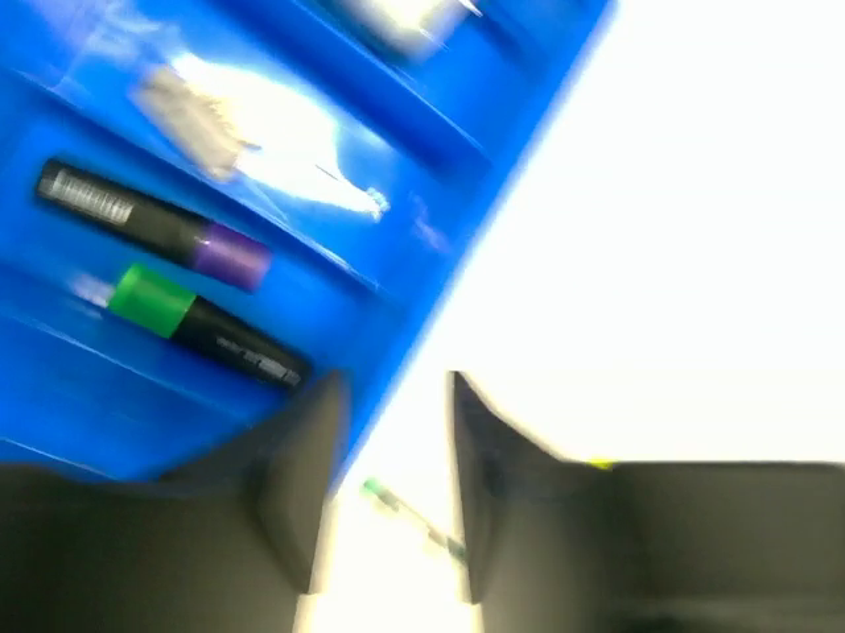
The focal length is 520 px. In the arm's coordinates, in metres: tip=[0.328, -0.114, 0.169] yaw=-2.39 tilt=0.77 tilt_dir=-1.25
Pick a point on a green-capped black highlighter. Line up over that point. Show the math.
Green-capped black highlighter: pixel (198, 323)
Where the gripper would land: (301, 299)
Gap right in the picture ≈ -0.055 m
Gap up in the picture ≈ -0.008 m
Picture right, in the arm's axes = (cos(yaw), sin(yaw)) = (cos(-2.39), sin(-2.39)) = (-0.731, -0.683)
Picture up, in the arm's axes = (-sin(yaw), cos(yaw)) = (0.683, -0.731)
Move = gap right × picture right + gap up × picture up = -0.055 × (-0.731, -0.683) + (-0.008) × (0.683, -0.731) = (0.035, 0.043) m
Target = tip + move = (0.328, -0.114) + (0.035, 0.043) = (0.363, -0.071) m
Distance to move = √(0.035² + 0.043²) = 0.055 m
Lined up already (within 0.02 m)? 0.055 ≥ 0.02, so no
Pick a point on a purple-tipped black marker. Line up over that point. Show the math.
Purple-tipped black marker: pixel (152, 224)
Where the gripper would land: (301, 299)
Gap right in the picture ≈ -0.071 m
Gap up in the picture ≈ 0.042 m
Picture right, in the arm's axes = (cos(yaw), sin(yaw)) = (cos(-2.39), sin(-2.39)) = (-0.731, -0.683)
Picture up, in the arm's axes = (-sin(yaw), cos(yaw)) = (0.683, -0.731)
Move = gap right × picture right + gap up × picture up = -0.071 × (-0.731, -0.683) + 0.042 × (0.683, -0.731) = (0.081, 0.018) m
Target = tip + move = (0.328, -0.114) + (0.081, 0.018) = (0.409, -0.096) m
Distance to move = √(0.081² + 0.018²) = 0.083 m
Lined up already (within 0.02 m)? 0.083 ≥ 0.02, so no
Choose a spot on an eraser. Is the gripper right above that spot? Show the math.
Eraser: pixel (185, 112)
Where the gripper would land: (301, 299)
Gap right in the picture ≈ -0.053 m
Gap up in the picture ≈ 0.092 m
Picture right, in the arm's axes = (cos(yaw), sin(yaw)) = (cos(-2.39), sin(-2.39)) = (-0.731, -0.683)
Picture up, in the arm's axes = (-sin(yaw), cos(yaw)) = (0.683, -0.731)
Move = gap right × picture right + gap up × picture up = -0.053 × (-0.731, -0.683) + 0.092 × (0.683, -0.731) = (0.102, -0.031) m
Target = tip + move = (0.328, -0.114) + (0.102, -0.031) = (0.430, -0.145) m
Distance to move = √(0.102² + (-0.031)²) = 0.107 m
Lined up (within 0.02 m)? 0.107 ≥ 0.02, so no
